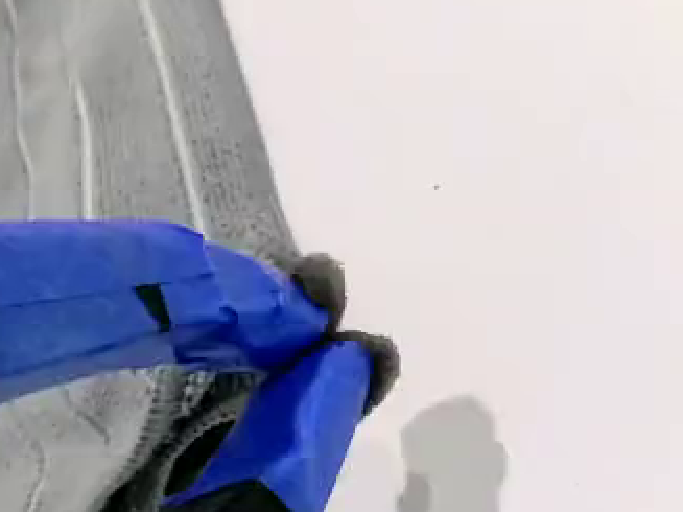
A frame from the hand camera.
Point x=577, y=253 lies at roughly 0.161 meters from the camera.
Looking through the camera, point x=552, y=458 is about 0.151 meters away.
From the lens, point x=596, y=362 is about 0.151 meters away.
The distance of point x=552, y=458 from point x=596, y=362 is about 0.017 meters.
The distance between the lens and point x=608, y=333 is 0.151 meters.
